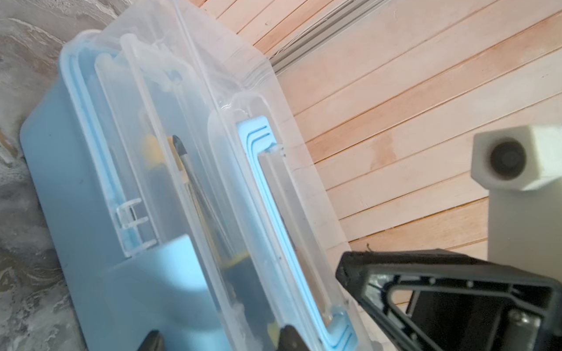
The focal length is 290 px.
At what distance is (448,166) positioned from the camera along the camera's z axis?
0.669 metres

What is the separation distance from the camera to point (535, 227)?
0.179m

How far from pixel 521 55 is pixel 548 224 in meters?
0.599

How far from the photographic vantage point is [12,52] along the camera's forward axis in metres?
0.168

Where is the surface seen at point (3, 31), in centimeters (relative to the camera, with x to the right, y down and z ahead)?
(-18.9, -9.3, 16.8)

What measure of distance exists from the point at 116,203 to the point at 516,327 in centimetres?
18.5

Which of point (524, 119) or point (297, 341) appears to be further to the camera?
point (524, 119)

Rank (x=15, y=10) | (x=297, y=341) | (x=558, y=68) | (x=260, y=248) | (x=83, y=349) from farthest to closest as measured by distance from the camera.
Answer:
(x=558, y=68) > (x=15, y=10) > (x=83, y=349) > (x=260, y=248) > (x=297, y=341)

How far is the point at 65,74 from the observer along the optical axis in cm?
11.4

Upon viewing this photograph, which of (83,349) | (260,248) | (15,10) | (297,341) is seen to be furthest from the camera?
(15,10)

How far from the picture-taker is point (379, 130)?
0.715 m

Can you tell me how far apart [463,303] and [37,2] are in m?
0.340

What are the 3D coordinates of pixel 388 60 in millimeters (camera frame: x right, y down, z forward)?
(225, -238, 715)

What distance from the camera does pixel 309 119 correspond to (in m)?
0.767

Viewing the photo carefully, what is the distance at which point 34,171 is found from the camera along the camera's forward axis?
14.5 centimetres

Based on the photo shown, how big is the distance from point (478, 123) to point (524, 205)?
0.543m

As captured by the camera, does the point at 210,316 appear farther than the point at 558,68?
No

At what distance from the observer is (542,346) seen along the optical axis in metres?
0.155

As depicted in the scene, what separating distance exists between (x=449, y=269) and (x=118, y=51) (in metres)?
0.178

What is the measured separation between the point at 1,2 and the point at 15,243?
165mm

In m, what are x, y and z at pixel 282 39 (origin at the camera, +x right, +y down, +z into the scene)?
(-0.003, -0.309, 0.734)

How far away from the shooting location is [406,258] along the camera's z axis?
0.177 m

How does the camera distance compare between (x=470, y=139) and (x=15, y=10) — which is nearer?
(x=15, y=10)
